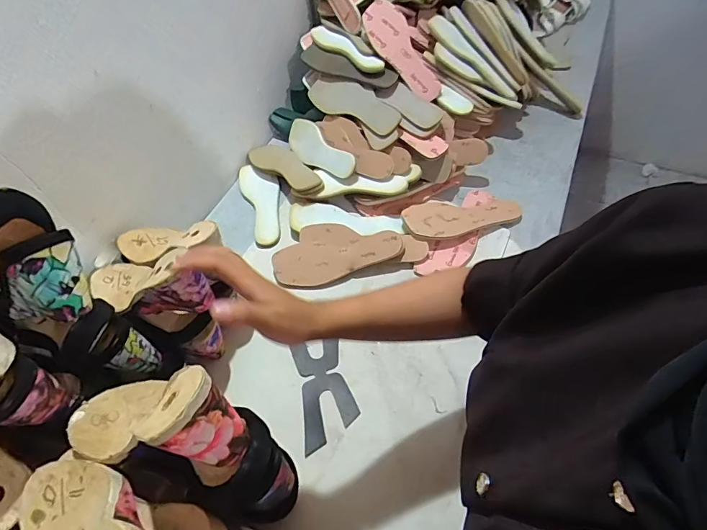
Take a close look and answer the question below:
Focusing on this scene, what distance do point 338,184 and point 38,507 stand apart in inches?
25.43

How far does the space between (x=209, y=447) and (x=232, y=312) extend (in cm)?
10.0

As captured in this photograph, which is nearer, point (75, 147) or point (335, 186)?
point (75, 147)

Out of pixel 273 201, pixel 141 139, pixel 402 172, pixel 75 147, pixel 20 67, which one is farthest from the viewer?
pixel 273 201

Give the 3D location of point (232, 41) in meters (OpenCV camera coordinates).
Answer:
(-0.265, -0.488, 0.892)

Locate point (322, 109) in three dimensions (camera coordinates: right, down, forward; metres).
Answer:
(-0.067, -0.336, 0.879)

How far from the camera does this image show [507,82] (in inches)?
34.71

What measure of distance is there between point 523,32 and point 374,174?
1.856 ft

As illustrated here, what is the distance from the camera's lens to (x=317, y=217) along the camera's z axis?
0.80 meters

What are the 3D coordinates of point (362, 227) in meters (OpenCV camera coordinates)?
(0.017, -0.073, 0.789)

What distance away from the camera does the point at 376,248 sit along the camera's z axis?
744mm

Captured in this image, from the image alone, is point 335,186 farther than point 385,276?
Yes

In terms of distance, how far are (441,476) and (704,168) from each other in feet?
5.69

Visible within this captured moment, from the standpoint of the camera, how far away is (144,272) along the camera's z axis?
645 mm

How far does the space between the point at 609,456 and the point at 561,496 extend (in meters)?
0.04

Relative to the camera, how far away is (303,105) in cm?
98.1

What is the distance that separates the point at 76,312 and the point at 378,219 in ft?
1.72

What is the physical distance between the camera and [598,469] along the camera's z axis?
0.21 metres

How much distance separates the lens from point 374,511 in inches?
21.18

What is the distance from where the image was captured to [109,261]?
677 millimetres

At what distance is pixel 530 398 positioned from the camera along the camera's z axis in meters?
0.28

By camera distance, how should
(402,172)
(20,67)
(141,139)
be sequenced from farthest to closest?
1. (402,172)
2. (141,139)
3. (20,67)

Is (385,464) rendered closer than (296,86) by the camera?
Yes
